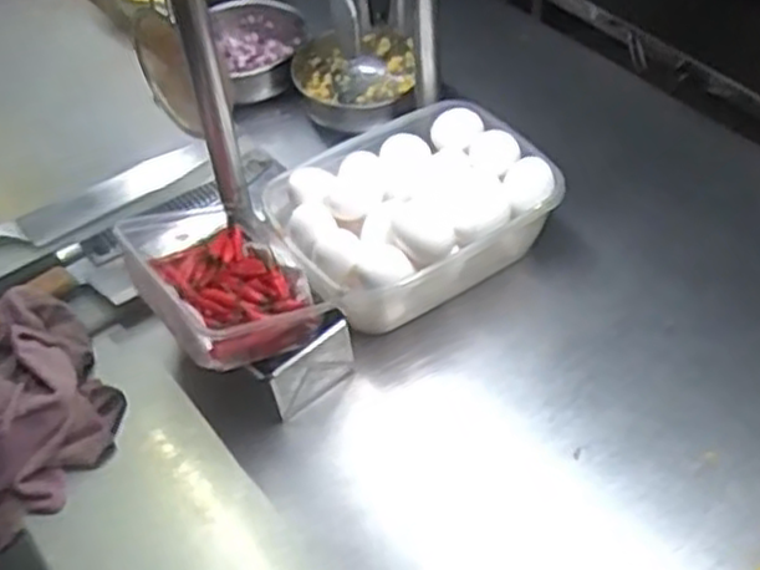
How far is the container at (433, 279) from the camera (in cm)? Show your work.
Edges: (306, 274), (539, 148)
Physical size ≈ 23.4 cm
Apparent size = sqrt((539 - 306)^2 + (274 - 148)^2) = 265 px
Focal length ≈ 880 px
Distance from the camera = focal length * physical size / apparent size = 880 * 23.4 / 265 = 77.7 cm
